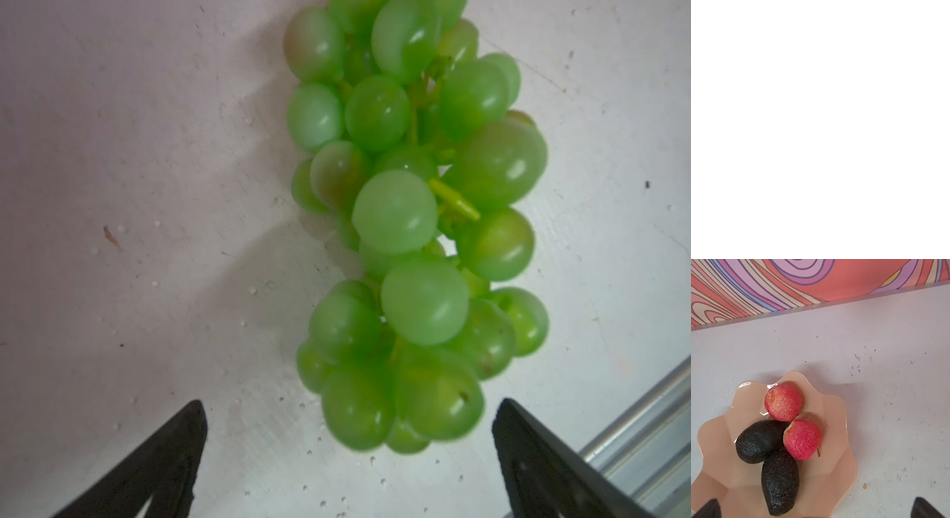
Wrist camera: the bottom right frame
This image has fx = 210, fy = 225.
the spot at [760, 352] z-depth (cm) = 48.5
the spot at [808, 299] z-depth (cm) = 54.2
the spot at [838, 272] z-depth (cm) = 48.7
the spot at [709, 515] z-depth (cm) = 8.2
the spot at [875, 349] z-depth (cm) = 43.1
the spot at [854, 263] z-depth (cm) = 47.2
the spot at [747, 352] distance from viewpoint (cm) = 49.3
